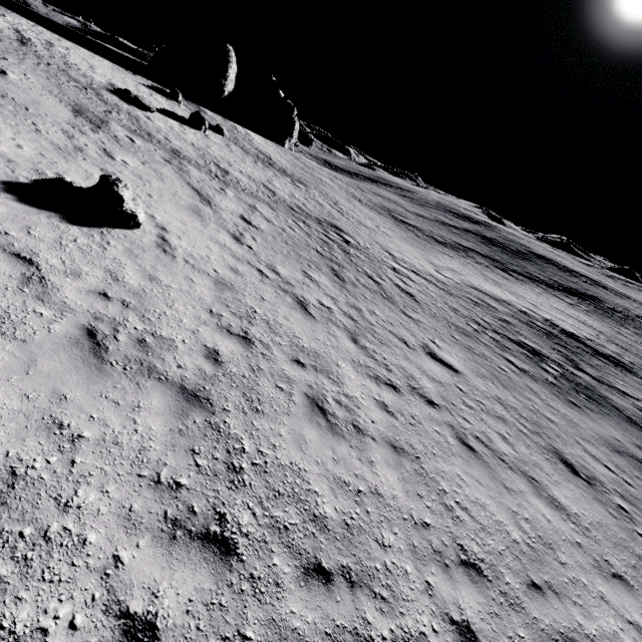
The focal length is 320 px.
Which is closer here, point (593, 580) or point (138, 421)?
point (138, 421)

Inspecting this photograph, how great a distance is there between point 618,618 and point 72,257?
1224 cm

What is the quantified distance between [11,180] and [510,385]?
1646 cm

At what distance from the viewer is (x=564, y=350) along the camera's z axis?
2009cm

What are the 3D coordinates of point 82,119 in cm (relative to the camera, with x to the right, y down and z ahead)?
(-990, -836, 1334)

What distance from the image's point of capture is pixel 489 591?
16.5 feet

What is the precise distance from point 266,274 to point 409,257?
1779 cm

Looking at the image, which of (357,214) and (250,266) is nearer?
(250,266)

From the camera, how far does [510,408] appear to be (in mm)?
10875

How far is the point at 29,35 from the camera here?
19578 mm

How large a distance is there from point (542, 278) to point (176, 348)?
47.1 meters

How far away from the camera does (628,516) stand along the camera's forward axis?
8.53m

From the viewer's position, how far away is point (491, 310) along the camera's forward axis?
2150 centimetres

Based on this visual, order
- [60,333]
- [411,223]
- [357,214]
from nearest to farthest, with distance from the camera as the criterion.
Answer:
1. [60,333]
2. [357,214]
3. [411,223]

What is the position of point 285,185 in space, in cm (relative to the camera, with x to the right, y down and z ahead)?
(-302, -1154, 2725)

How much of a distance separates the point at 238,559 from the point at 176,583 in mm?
694

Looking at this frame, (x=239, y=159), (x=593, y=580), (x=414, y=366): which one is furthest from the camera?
(x=239, y=159)

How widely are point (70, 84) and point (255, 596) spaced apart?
2302cm

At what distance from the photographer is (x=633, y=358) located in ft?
80.1

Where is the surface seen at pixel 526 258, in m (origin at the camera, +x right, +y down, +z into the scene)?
(31.37, -9.59, 49.09)

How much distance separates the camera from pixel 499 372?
1313 centimetres

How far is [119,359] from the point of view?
514cm

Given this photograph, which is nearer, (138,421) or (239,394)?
(138,421)
